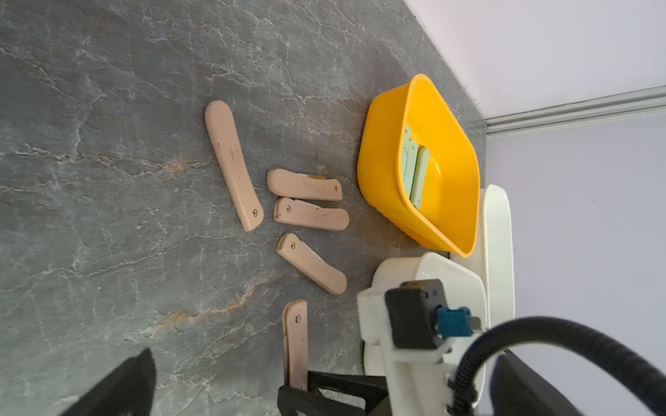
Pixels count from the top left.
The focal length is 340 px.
what is distance of the yellow box at [395, 202] to the camera
(in inches) Roughly is fine. Digits only.
15
Tell me: point [147, 273] or point [429, 45], which is nearer the camera?
point [147, 273]
Say the depth of point [90, 30]. (in inches) Roughly is fine. Digits only.
8
Could you tell me how far apart point [429, 45] and the yellow box at [395, 202] really are in inches? Roughly is fine. Digits only.
14
the depth at point [657, 25] in inches? Roughly is fine. Digits only.
23
How far into the scene is point [236, 236], counting from the camera in inches? Roughly is fine. Digits only.
11
Give me the depth of point [537, 66]. (in inches) Roughly is fine. Digits only.
27
Length of the straight line joining point [147, 273] and point [236, 236] in inches? Roughly is fine. Digits only.
3
